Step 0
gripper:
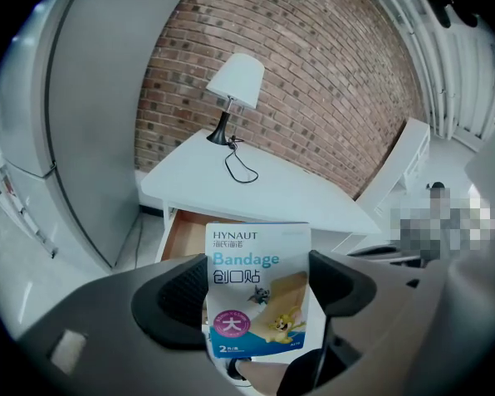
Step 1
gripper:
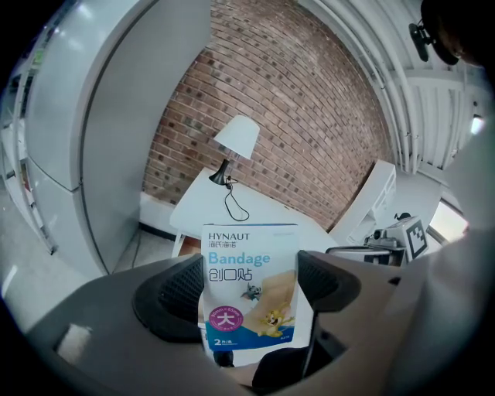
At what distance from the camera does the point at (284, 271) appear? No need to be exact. 8 cm
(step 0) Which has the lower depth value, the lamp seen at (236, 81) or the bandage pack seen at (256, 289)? The bandage pack
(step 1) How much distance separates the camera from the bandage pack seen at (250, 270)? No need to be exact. 8 cm
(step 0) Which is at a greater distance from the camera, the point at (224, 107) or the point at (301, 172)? The point at (301, 172)
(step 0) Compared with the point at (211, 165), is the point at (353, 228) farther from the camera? Yep
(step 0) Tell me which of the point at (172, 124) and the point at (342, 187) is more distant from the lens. The point at (342, 187)
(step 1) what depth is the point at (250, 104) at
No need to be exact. 66 cm
